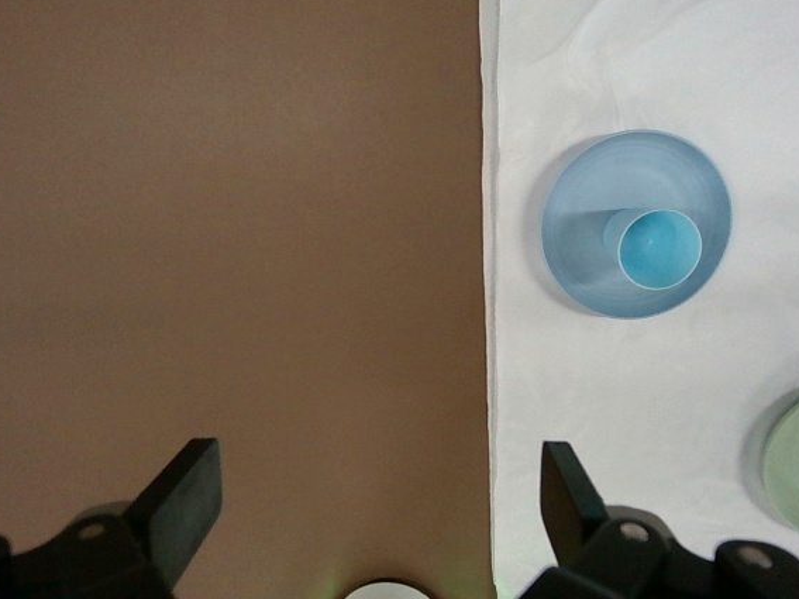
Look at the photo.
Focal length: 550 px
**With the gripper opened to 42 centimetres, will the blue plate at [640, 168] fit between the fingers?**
yes

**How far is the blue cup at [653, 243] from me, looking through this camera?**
55.5 centimetres from the camera.

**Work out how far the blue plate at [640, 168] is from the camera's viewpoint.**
Roughly 57.2 centimetres.

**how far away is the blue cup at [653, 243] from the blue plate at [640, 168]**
roughly 8.1 centimetres

